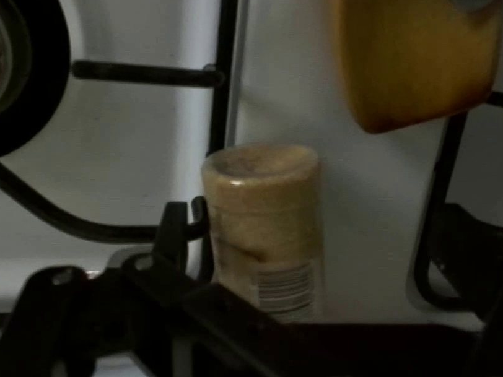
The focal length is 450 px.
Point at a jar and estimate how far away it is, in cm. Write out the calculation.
Position in the image: (263, 217)
Endpoints: (210, 234), (322, 230)
Span in the image = √((322 - 210)² + (234 - 230)²) = 112 px
True span ≈ 4.1 cm
Distance from the camera = focal length × true span / span in the image = 450 × 4.1 / 112 = 16.5 cm
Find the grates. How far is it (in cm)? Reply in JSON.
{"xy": [145, 73], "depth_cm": 14.8}
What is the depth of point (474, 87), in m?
0.185
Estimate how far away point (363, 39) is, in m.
0.171
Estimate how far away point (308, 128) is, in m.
0.192
